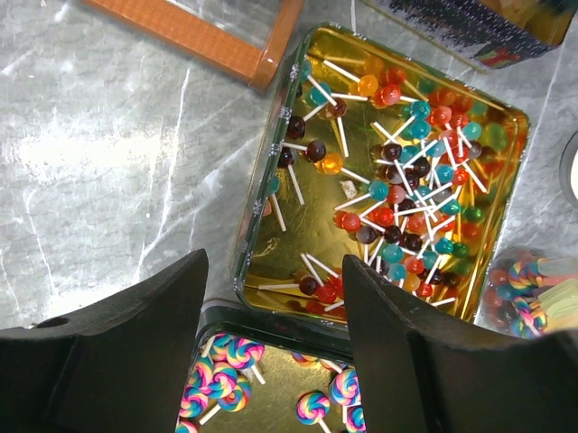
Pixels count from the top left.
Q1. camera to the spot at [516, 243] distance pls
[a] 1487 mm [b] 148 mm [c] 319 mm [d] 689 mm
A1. [c] 319 mm

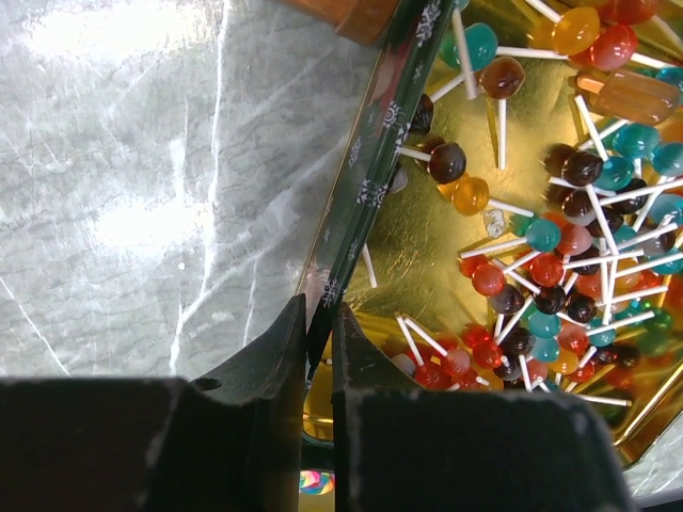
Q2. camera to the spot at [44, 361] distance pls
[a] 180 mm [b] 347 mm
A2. [a] 180 mm

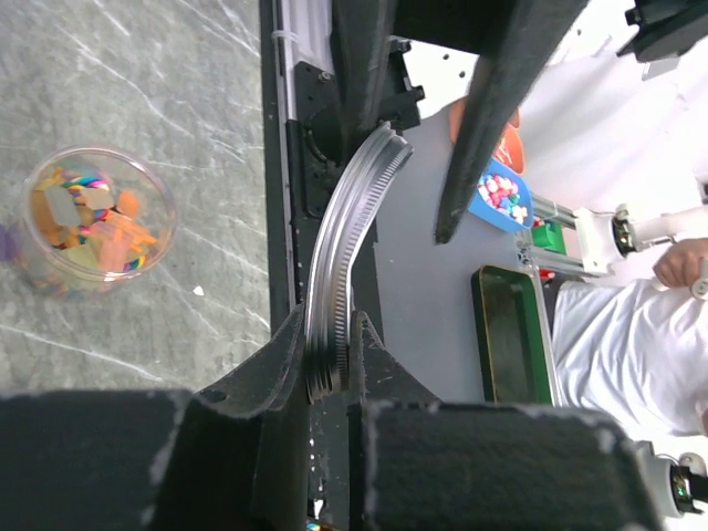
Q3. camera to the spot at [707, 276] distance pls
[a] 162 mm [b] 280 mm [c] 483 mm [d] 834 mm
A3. [d] 834 mm

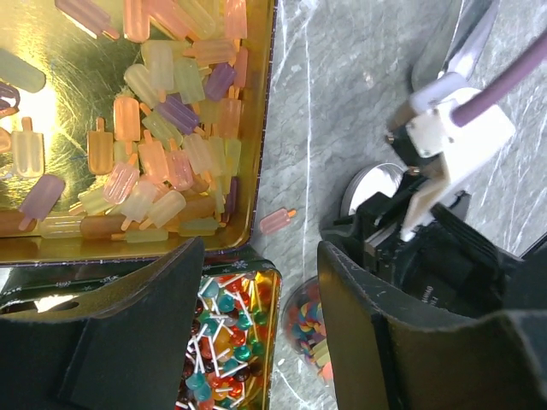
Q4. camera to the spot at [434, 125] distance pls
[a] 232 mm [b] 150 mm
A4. [b] 150 mm

